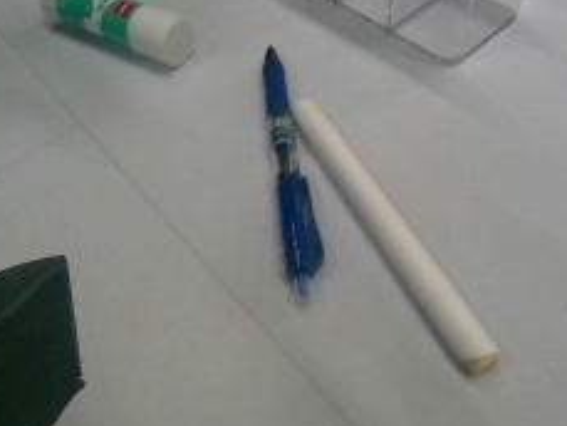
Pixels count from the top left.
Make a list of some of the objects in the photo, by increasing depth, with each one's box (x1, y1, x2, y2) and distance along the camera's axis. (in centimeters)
white stick: [292, 99, 498, 374]; 19.7 cm
blue pen: [262, 47, 324, 300]; 21.1 cm

